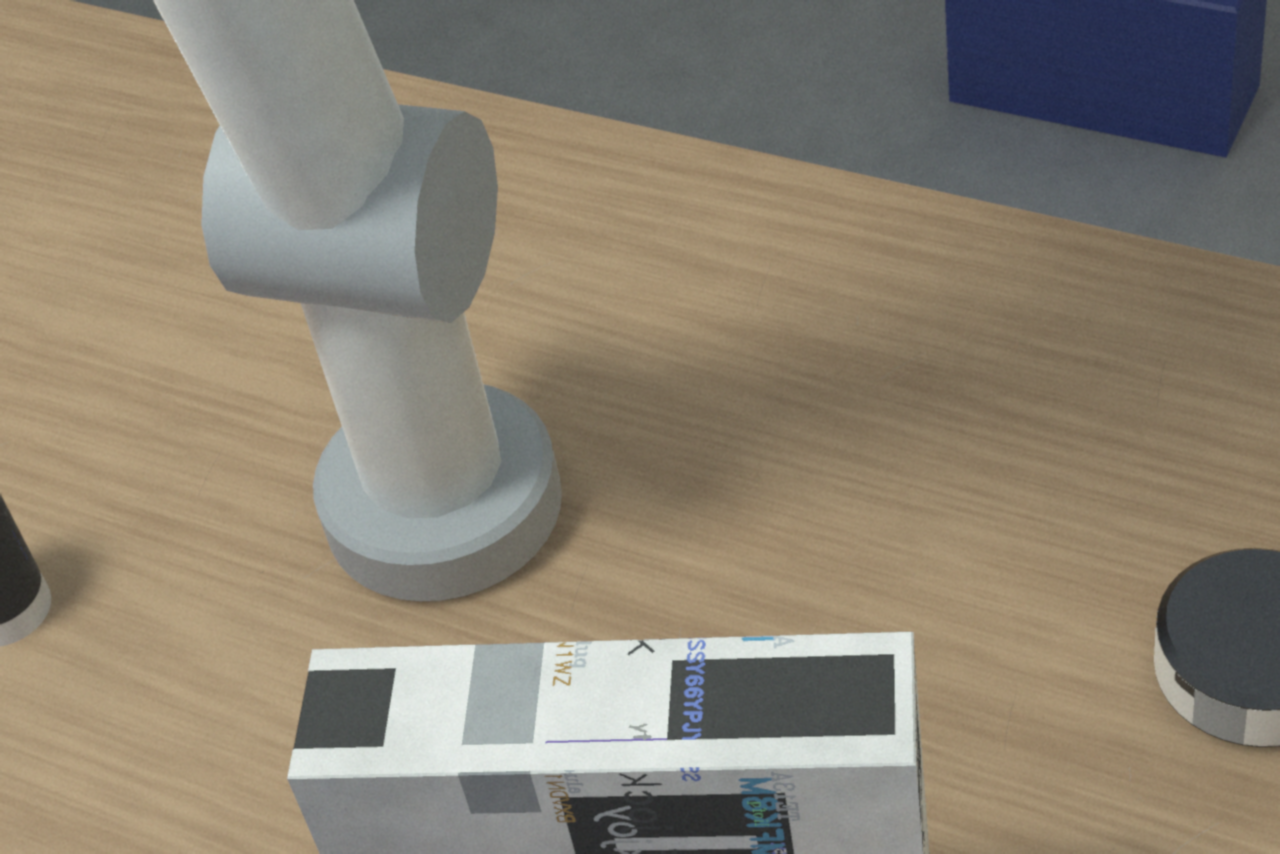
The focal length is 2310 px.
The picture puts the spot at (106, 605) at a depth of 110.3 centimeters.
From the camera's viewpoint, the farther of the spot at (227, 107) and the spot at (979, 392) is the spot at (979, 392).
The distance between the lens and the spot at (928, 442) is 110.4 centimeters.
